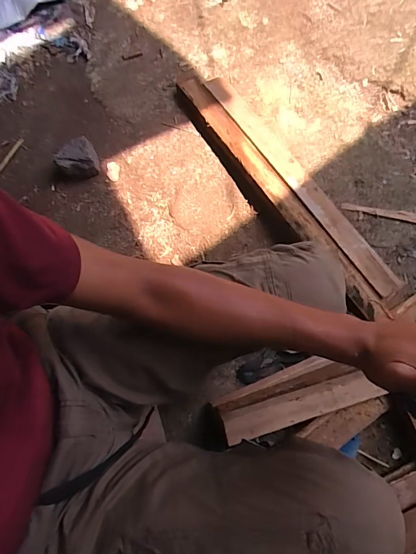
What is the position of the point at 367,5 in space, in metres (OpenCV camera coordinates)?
(0.494, -0.839, 1.152)

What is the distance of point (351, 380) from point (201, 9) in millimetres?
1116

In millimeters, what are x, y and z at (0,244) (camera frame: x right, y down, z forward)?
(-161, -25, 290)

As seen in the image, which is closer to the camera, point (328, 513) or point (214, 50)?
point (328, 513)

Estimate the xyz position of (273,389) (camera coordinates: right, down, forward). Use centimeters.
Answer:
(14.7, 25.3, 83.3)

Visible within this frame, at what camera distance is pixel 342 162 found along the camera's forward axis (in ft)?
3.358

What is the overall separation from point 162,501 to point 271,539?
13.0 cm

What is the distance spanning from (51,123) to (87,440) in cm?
91.5

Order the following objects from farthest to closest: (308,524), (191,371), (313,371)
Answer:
(313,371)
(191,371)
(308,524)

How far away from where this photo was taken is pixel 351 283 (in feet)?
2.830

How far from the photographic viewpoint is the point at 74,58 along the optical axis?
3.471ft

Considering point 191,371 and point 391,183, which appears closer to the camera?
point 191,371

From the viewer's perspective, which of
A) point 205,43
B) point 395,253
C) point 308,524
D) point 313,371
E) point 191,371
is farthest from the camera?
point 205,43

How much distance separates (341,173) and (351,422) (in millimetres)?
636

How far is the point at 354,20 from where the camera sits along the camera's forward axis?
1143 millimetres

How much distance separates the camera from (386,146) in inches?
41.82

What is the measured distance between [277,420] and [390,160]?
778 millimetres

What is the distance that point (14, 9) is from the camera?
1.083m

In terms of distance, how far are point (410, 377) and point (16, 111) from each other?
113.9 cm

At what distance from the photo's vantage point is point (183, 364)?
1.581ft

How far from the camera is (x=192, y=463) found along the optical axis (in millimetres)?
470

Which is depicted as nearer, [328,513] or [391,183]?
[328,513]

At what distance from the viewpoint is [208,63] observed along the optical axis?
3.514 ft
